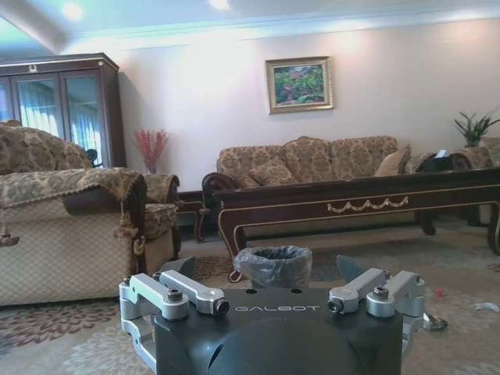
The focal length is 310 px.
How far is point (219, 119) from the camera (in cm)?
387.7
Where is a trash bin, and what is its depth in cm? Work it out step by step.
Location: (273, 265)
Endpoints: (233, 267), (311, 267)
Apparent size = 311 - 233 = 78 px
True size ≈ 29.5 cm
Distance = focal length · true size / apparent size = 310 · 29.5 / 78 = 117.2 cm
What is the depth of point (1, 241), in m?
1.317
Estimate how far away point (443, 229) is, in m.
2.690
